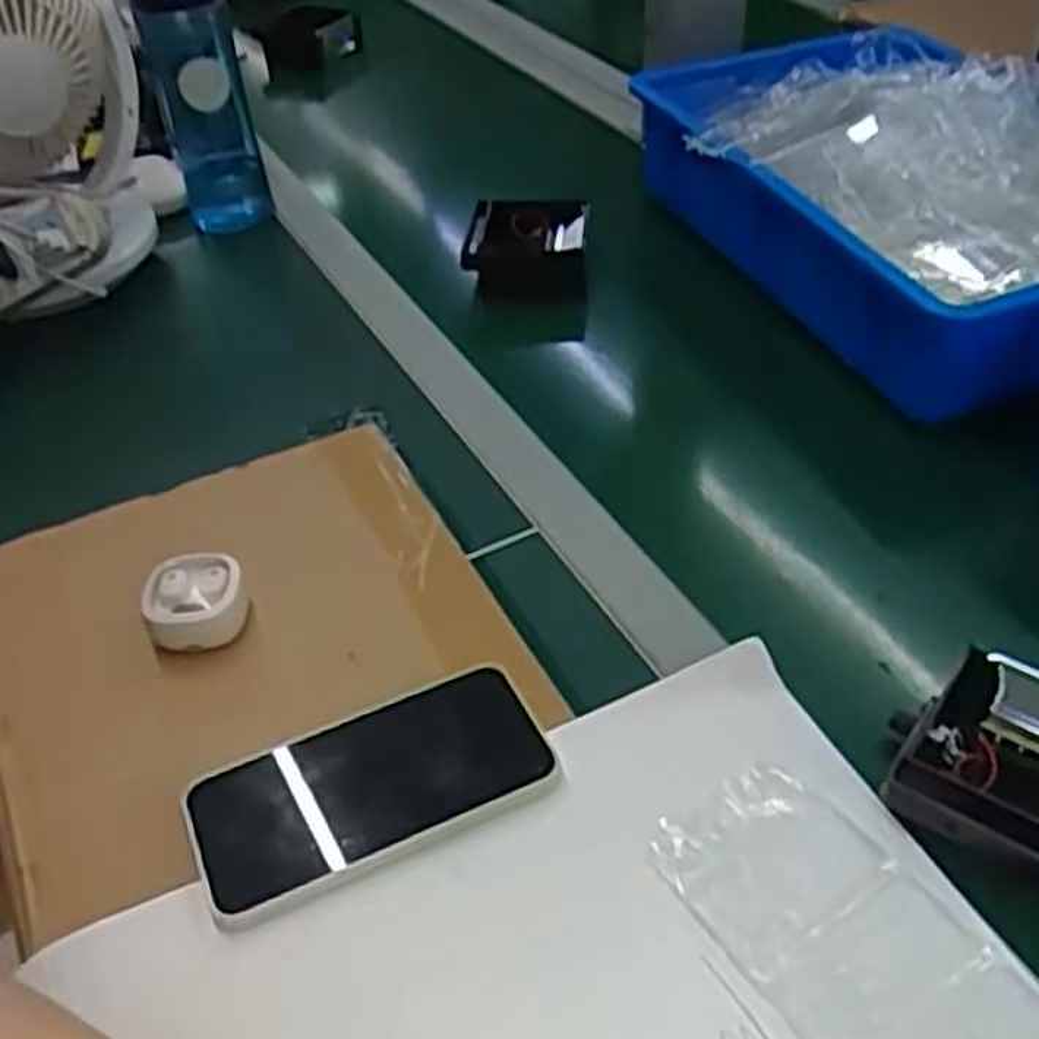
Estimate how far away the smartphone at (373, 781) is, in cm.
47.1
